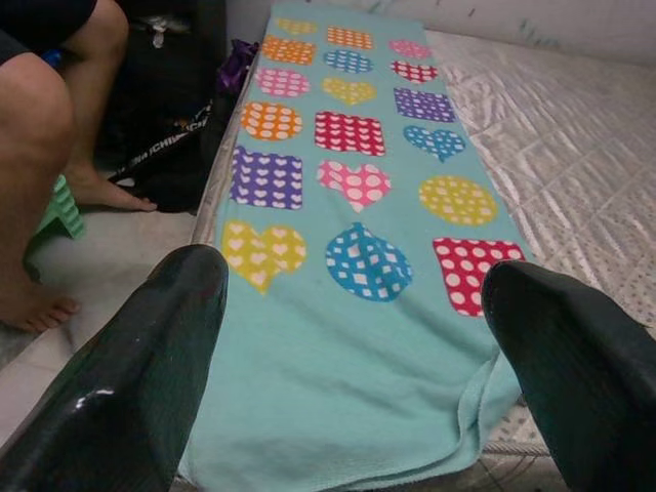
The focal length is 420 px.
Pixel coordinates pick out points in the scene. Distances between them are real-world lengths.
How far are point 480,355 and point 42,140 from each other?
63.1 cm

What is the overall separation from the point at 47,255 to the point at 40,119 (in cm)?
59.2

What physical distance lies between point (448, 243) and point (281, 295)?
276mm

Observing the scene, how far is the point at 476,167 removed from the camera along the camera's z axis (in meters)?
0.805

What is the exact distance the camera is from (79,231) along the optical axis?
105.6 centimetres

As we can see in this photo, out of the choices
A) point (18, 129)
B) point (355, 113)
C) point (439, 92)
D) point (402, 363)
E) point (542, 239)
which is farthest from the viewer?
point (439, 92)

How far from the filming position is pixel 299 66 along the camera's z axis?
3.283 ft

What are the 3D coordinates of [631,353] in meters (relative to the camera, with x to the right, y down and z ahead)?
(0.044, 0.016, 0.060)

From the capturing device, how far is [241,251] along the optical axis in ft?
1.816

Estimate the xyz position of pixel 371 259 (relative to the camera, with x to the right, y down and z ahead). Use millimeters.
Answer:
(55, 19, 566)

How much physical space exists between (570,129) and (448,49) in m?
0.485

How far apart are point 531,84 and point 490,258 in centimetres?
81.3

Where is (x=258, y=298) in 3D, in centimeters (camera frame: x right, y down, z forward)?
(-8.7, 6.4, 50.3)

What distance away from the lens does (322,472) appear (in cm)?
39.1

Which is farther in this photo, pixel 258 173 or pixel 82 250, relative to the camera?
pixel 82 250

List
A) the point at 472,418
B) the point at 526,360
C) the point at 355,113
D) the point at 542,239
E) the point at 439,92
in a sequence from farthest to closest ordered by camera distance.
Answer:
the point at 439,92, the point at 355,113, the point at 542,239, the point at 472,418, the point at 526,360

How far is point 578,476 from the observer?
6.8cm

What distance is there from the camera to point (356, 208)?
66.0 centimetres

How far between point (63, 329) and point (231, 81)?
0.800 metres

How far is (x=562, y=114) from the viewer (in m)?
1.058

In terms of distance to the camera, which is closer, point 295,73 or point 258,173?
point 258,173

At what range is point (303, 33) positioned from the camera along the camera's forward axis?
1.153m

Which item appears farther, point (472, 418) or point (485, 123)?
point (485, 123)
